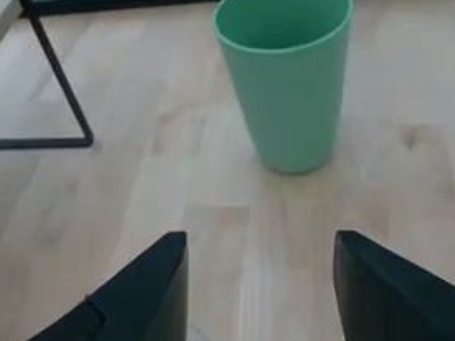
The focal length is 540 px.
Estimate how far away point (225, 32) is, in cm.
34.5
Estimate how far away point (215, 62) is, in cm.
51.1
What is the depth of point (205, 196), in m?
0.400
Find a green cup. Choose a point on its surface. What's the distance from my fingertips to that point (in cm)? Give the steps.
Where the fingertips would meet: at (263, 259), depth ≈ 11.0 cm
Green cup: at (285, 72), depth ≈ 31.1 cm
Ahead = object depth − fingertip depth = 31.1 − 11.0 = 20.1 cm
Right of the fingertips ≈ 3.1 cm
Down from the fingertips ≈ -7.4 cm
Distance = √(ahead² + right² + down²) = √(20.1² + 3.1² + (-7.4)²) = 21.6 cm
